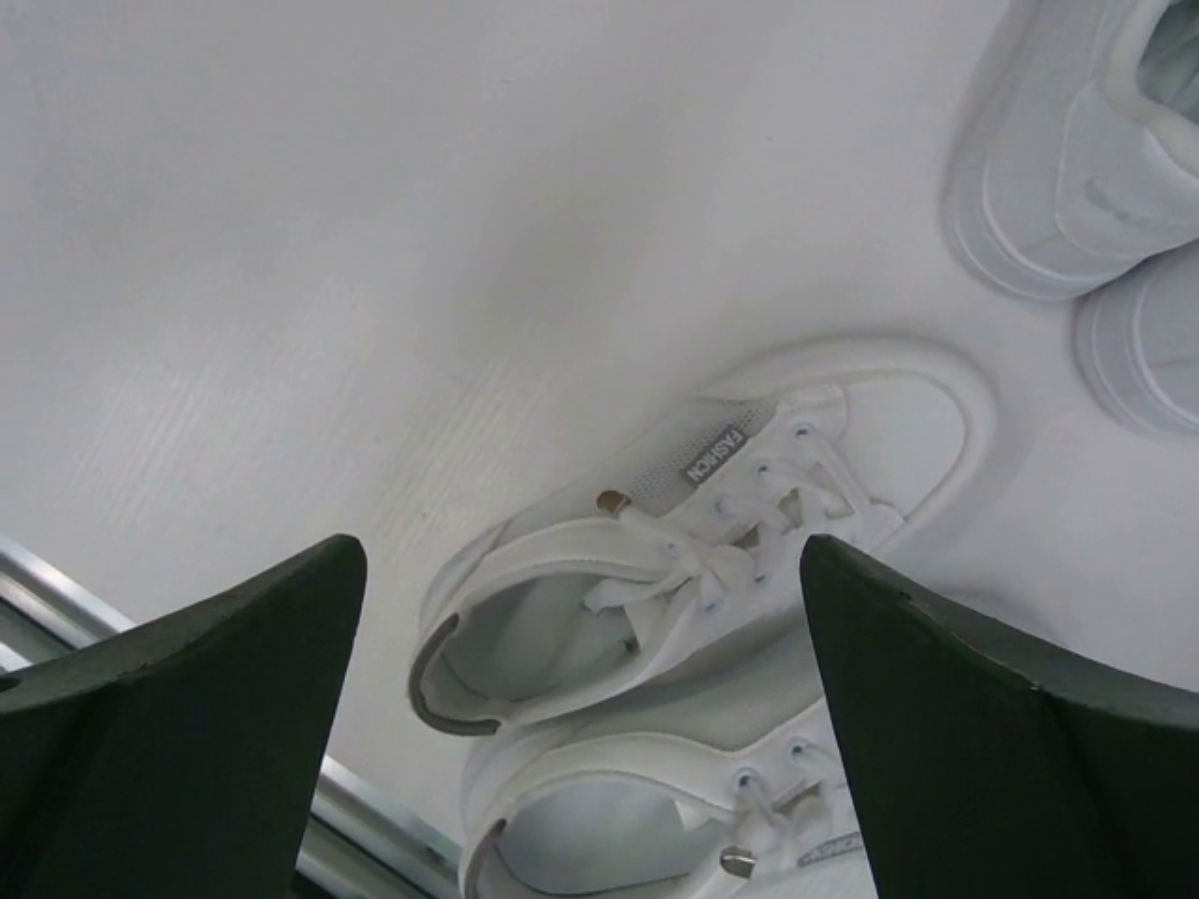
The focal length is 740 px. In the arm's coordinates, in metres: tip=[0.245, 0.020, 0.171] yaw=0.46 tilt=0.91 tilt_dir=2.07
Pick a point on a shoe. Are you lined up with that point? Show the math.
Shoe: at (694, 791)
Spot straight below the gripper: (599, 527)
Gap right in the picture: about 0.031 m
Gap up in the picture: about -0.084 m
Picture right, in the arm's axes = (cos(yaw), sin(yaw)) = (cos(0.46), sin(0.46)) = (0.896, 0.444)
Picture up, in the arm's axes = (-sin(yaw), cos(yaw)) = (-0.444, 0.896)
Move = gap right * picture right + gap up * picture up = 0.031 * (0.896, 0.444) + (-0.084) * (-0.444, 0.896) = (0.065, -0.062) m
Goal = tip + move = (0.245, 0.020) + (0.065, -0.062) = (0.310, -0.042) m
Distance to move = sqrt(0.065^2 + (-0.062)^2) = 0.090 m
Lined up (within 0.02 m)? 0.090 >= 0.02, so no
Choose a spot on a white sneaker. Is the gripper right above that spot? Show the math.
White sneaker: at (660, 560)
Spot straight below the gripper: (599, 527)
Gap right in the picture: about 0.020 m
Gap up in the picture: about -0.010 m
Picture right, in the arm's axes = (cos(yaw), sin(yaw)) = (cos(0.46), sin(0.46)) = (0.896, 0.444)
Picture up, in the arm's axes = (-sin(yaw), cos(yaw)) = (-0.444, 0.896)
Move = gap right * picture right + gap up * picture up = 0.020 * (0.896, 0.444) + (-0.010) * (-0.444, 0.896) = (0.022, 0.000) m
Goal = tip + move = (0.245, 0.020) + (0.022, 0.000) = (0.267, 0.020) m
Distance to move = sqrt(0.022^2 + 0.000^2) = 0.022 m
Lined up (within 0.02 m)? 0.022 >= 0.02, so no
